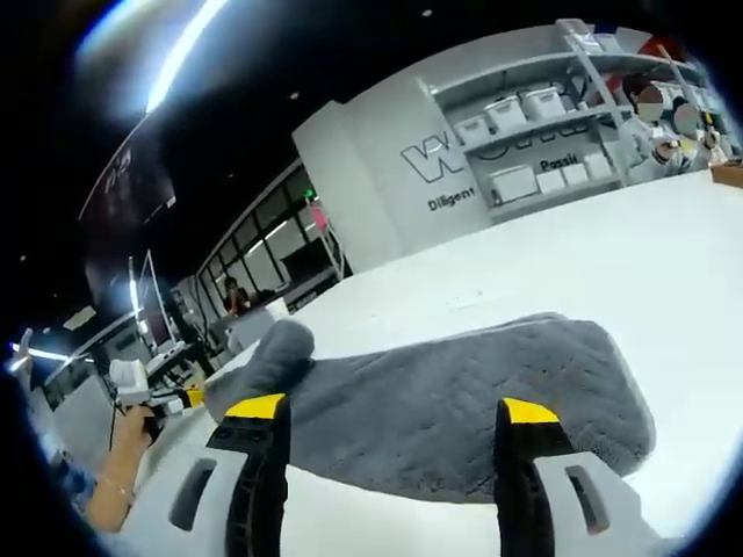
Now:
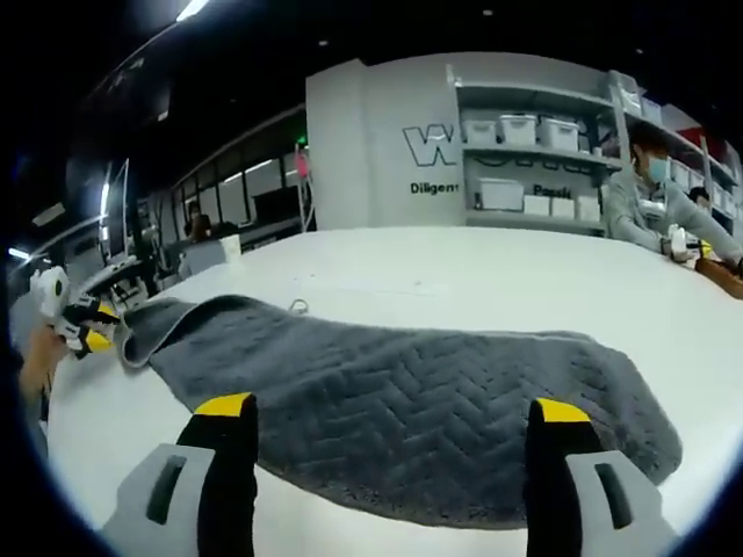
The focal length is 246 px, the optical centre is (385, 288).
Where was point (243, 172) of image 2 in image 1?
[263, 239]
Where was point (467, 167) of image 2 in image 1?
[474, 168]
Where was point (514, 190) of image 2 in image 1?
[525, 174]
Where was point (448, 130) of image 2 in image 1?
[443, 139]
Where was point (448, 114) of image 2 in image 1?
[437, 123]
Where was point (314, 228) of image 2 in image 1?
[349, 272]
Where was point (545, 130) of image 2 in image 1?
[529, 105]
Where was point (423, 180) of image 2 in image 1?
[438, 195]
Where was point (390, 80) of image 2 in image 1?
[371, 110]
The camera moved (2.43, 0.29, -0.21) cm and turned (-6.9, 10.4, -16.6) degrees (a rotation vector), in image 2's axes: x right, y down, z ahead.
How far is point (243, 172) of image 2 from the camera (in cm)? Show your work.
In image 1: (263, 239)
Lens distortion: too large to triangulate
Estimated depth ≈ 348.8 cm
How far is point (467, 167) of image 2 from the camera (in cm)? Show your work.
In image 1: (474, 168)
Lens distortion: too large to triangulate
Estimated depth ≈ 215.6 cm
